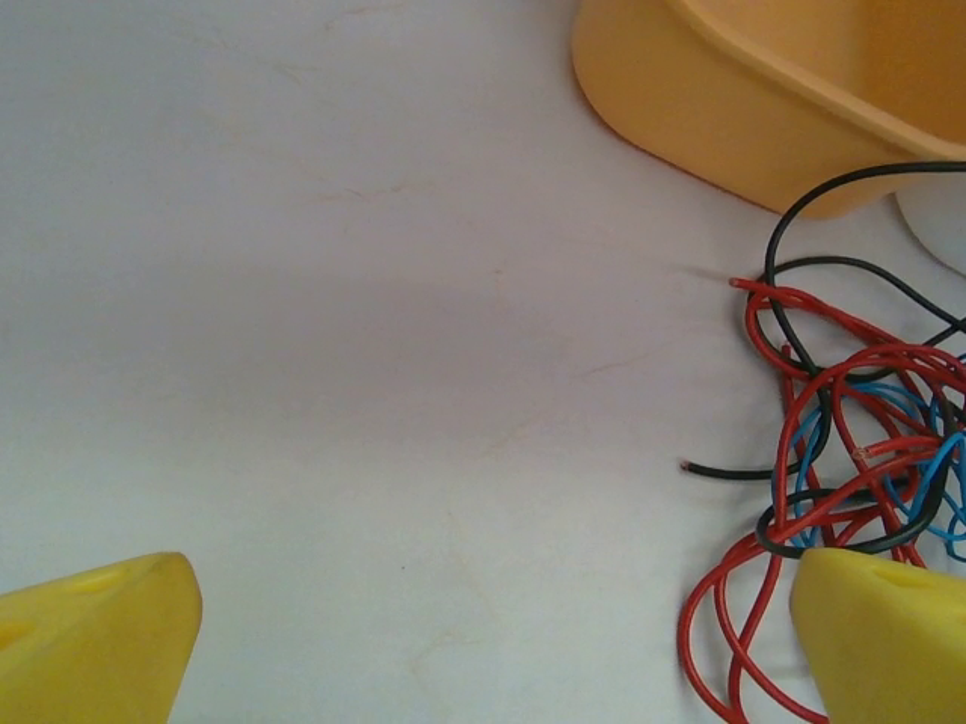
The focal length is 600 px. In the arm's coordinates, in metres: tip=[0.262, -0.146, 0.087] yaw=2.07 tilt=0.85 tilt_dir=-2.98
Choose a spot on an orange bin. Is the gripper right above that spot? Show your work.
Orange bin: at (766, 97)
Spot straight below the gripper: (398, 578)
Error right in the picture ≈ 0.098 m
Error up in the picture ≈ 0.140 m
Picture right, in the arm's axes = (cos(yaw), sin(yaw)) = (cos(2.07), sin(2.07)) = (-0.479, 0.878)
Picture up, in the arm's axes = (-sin(yaw), cos(yaw)) = (-0.878, -0.479)
Move = error right * picture right + error up * picture up = 0.098 * (-0.479, 0.878) + 0.140 * (-0.878, -0.479) = (-0.170, 0.019) m
Target = tip + move = (0.262, -0.146) + (-0.170, 0.019) = (0.092, -0.127) m
Length of the move = sqrt((-0.170)^2 + 0.019^2) = 0.171 m
Lined up (within 0.02 m)? 0.171 >= 0.02, so no
